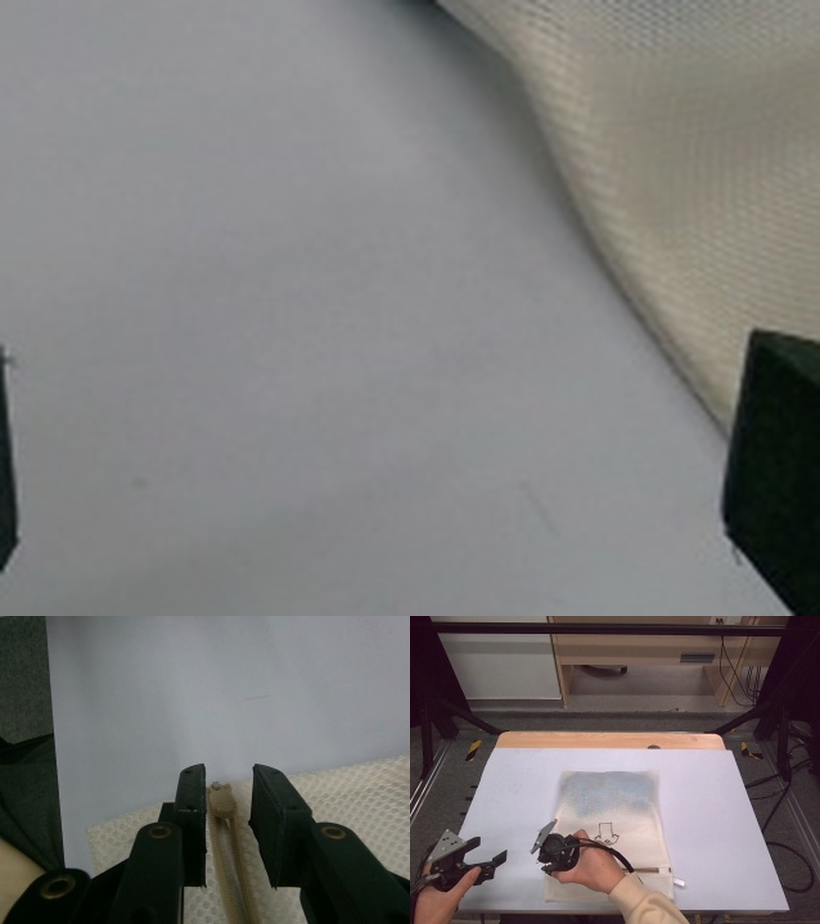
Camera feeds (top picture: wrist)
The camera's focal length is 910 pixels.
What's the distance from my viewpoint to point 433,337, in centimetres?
Its depth is about 21.2 cm.
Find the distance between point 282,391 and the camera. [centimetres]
I'd estimate 19.4 cm.
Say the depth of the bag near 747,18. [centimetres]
The depth is 29.4 cm.
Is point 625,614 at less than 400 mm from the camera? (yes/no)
yes
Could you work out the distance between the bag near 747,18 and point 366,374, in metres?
It's about 0.176 m.
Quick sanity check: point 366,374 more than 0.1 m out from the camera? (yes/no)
yes
